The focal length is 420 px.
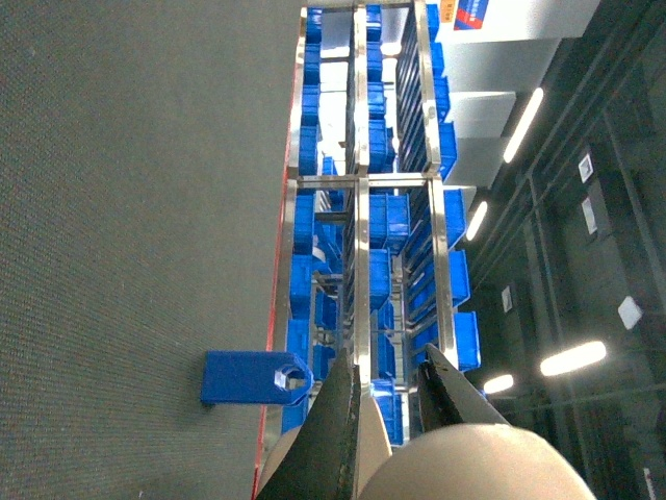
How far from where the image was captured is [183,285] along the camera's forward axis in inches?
13.98

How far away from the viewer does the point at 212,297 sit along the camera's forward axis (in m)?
0.428

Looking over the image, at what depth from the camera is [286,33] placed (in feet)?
2.609

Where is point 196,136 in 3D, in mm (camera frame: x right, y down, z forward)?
(-138, -114, 386)

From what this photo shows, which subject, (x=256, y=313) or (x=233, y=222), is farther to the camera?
(x=256, y=313)

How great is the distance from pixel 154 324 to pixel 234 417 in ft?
0.750

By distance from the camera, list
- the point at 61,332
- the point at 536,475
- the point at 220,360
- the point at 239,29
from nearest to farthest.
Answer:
the point at 536,475 → the point at 61,332 → the point at 220,360 → the point at 239,29

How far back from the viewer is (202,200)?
15.75 inches

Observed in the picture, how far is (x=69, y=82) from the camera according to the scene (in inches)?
8.48

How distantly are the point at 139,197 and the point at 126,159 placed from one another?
0.028 m

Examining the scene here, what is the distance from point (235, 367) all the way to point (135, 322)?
10.8 centimetres

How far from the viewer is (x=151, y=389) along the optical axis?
303 mm

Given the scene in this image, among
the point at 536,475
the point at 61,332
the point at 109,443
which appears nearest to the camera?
the point at 536,475

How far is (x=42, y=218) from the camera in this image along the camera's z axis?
20.0cm

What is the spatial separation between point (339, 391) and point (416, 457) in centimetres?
2.4

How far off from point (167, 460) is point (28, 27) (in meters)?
0.302

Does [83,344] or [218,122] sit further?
[218,122]

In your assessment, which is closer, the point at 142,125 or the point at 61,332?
the point at 61,332

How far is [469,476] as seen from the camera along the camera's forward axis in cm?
6.0

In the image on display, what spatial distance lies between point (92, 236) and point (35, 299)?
2.00 inches

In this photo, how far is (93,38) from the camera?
0.234 meters

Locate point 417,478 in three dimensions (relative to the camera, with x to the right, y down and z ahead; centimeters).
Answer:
(1.1, 3.3, 6.3)

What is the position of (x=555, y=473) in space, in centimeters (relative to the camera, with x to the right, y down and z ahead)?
(3.1, 3.1, 6.0)
